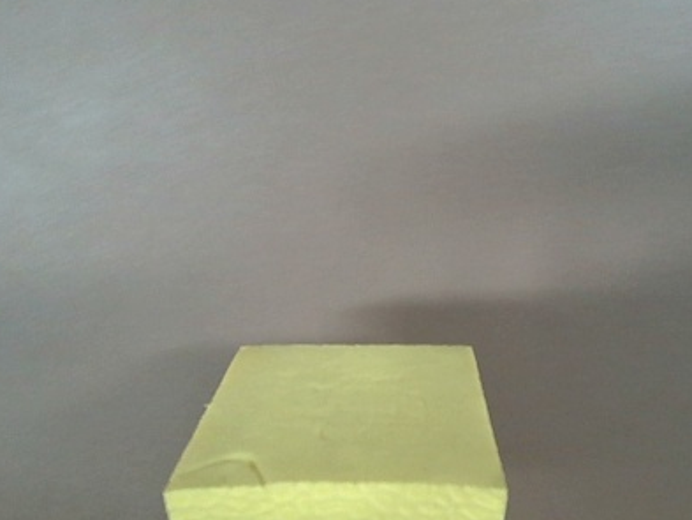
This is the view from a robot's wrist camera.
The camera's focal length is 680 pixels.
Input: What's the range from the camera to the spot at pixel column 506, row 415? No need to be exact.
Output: 24 centimeters.
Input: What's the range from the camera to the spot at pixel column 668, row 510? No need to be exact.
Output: 25 centimeters.
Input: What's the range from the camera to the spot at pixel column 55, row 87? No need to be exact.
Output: 23 centimeters.
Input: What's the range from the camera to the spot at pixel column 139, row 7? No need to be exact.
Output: 23 centimeters.
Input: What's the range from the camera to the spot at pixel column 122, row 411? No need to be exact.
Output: 25 centimeters.
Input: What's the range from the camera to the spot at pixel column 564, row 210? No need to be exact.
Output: 23 centimeters.
